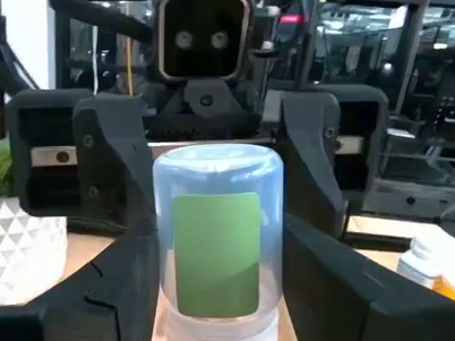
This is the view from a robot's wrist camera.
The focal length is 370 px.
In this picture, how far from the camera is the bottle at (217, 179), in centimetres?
8.9 centimetres
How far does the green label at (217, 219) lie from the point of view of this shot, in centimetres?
8.8 centimetres
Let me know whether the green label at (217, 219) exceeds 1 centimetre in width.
Yes
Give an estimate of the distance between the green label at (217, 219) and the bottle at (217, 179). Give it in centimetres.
1.0 centimetres
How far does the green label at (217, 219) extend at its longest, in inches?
1.2 inches
